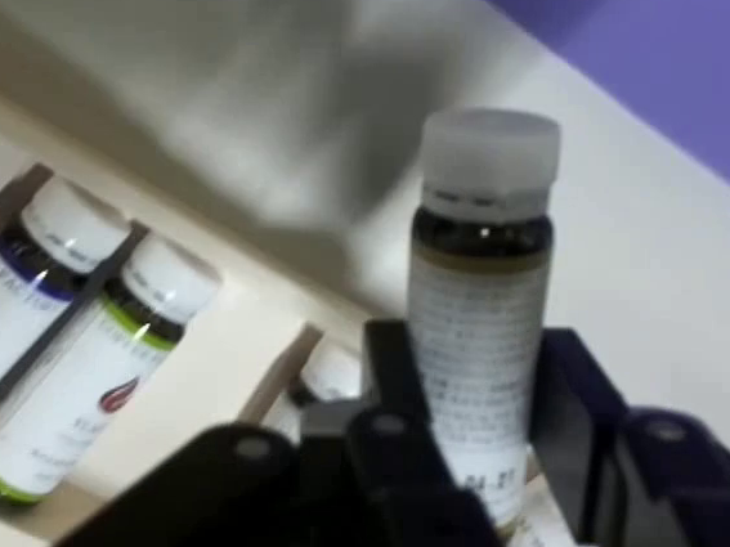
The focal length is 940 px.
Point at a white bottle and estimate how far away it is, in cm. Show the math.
Location: (484, 183)
Endpoints: (409, 314), (542, 323)
Size in the image = √((542 − 409)² + (323 − 314)²) = 133 px
Real size ≈ 2.3 cm
Depth = focal length × real size / size in the image = 940 × 2.3 / 133 = 16.3 cm
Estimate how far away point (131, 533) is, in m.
0.103
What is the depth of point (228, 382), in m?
0.253
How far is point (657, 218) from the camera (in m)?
0.258
